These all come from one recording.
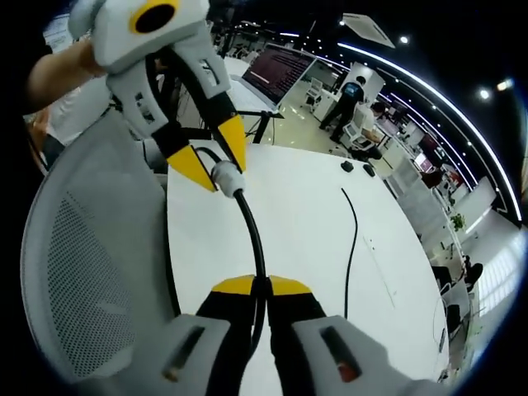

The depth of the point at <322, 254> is 16.4in.
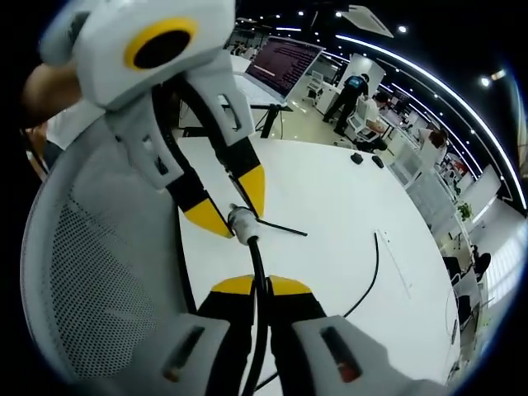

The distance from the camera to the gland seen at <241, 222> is 5.0in.
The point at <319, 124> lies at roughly 124.3in from the camera.
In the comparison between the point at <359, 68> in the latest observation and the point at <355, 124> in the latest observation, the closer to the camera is the point at <355, 124> in the latest observation.
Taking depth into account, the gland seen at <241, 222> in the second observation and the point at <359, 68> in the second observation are 243.7in apart.
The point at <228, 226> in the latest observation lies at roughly 5.1in from the camera.
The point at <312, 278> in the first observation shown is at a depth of 14.2in.
